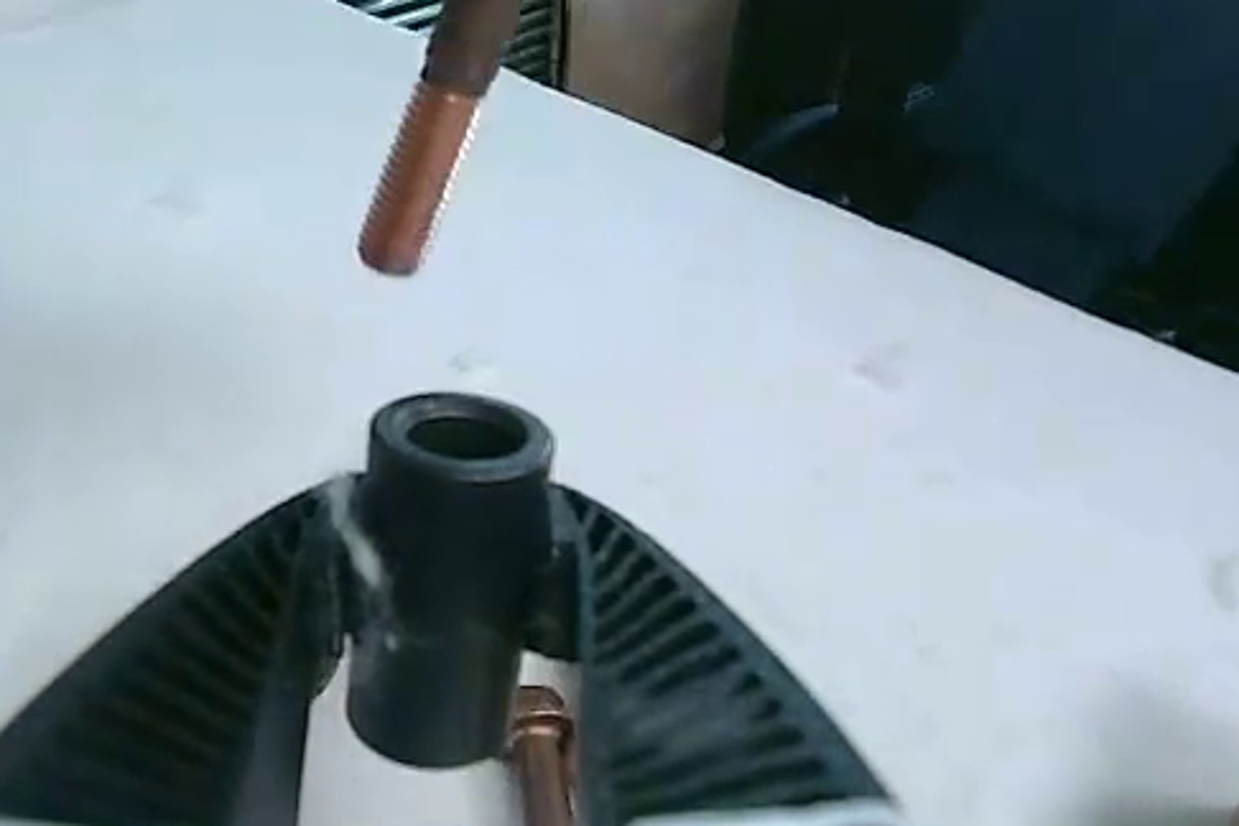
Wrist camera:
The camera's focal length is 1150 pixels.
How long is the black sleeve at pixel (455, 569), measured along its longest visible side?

About 4.0 cm

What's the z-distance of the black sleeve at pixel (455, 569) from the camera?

About 11.6 cm

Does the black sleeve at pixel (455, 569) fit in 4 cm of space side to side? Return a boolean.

True

